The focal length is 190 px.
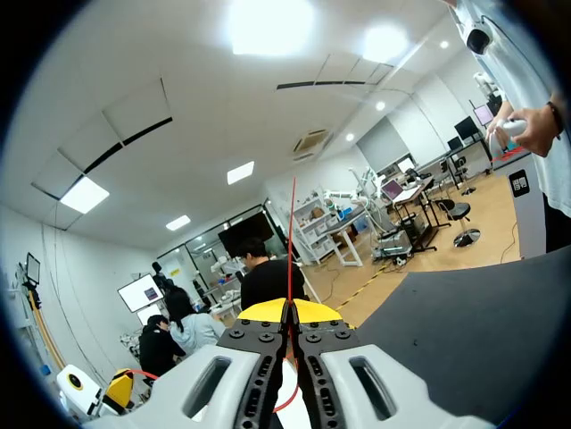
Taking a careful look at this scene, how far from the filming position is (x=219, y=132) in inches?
84.64

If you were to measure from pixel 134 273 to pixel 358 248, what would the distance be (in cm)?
506.1

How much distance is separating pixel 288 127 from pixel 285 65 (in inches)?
55.11

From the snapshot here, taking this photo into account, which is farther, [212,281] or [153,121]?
[212,281]

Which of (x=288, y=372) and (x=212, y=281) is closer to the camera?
(x=288, y=372)

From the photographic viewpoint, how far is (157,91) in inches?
40.12

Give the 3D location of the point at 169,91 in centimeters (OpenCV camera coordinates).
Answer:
(-105.8, -110.5, 110.8)

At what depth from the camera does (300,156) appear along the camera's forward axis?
14.901 feet

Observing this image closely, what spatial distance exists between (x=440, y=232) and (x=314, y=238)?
3062 millimetres

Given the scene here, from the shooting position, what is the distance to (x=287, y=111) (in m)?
2.472

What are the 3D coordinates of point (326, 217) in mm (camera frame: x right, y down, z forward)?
(940, -18, 4873)

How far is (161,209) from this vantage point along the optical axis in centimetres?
304.6

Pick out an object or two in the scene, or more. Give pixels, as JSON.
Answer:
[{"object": "tape", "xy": [289, 277]}]

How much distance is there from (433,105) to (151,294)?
6183mm

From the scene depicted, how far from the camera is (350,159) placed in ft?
17.625

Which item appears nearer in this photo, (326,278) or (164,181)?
(164,181)

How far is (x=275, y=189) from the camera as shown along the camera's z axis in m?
4.974

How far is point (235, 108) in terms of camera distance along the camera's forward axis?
189.0 cm
